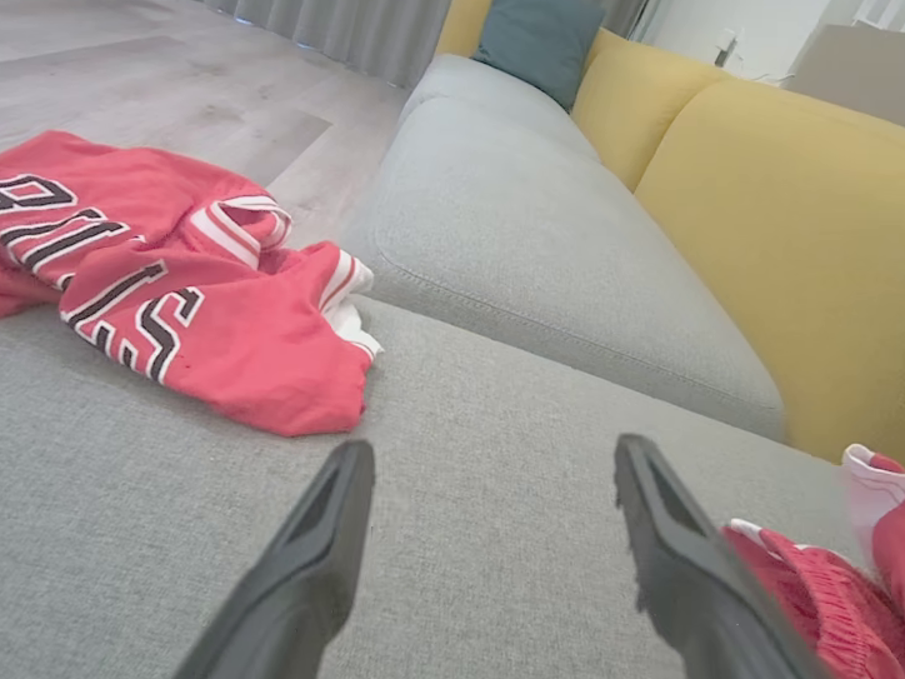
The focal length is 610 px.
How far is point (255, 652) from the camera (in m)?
0.065
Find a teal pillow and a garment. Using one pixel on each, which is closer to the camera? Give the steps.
Teal pillow: pixel (544, 21), depth ~ 245.5 cm
Garment: pixel (121, 234), depth ~ 28.6 cm
Compare the depths: 28.6 < 245.5
Closer: garment
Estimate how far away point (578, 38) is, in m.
2.516
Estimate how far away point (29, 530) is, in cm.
20.1
